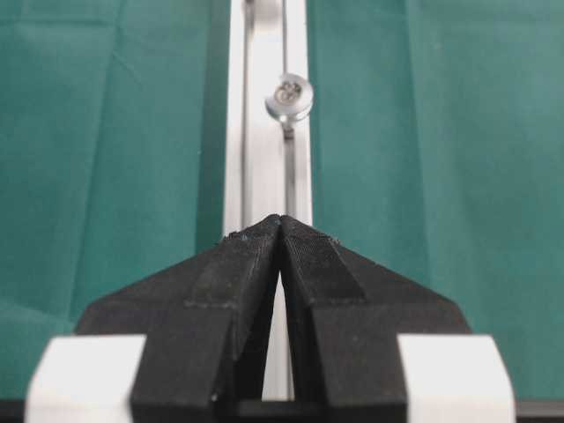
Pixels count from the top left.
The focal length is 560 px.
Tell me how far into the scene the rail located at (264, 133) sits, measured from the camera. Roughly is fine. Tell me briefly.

Looks like 42 centimeters.

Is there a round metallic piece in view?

Yes, there is a round silver piece in view.

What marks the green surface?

Faint straight creases

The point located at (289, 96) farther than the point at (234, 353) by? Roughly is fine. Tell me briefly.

Looks like 31 centimeters.

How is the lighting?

The scene is evenly lit, with only soft shadows.

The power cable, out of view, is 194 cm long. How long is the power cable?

194 cm

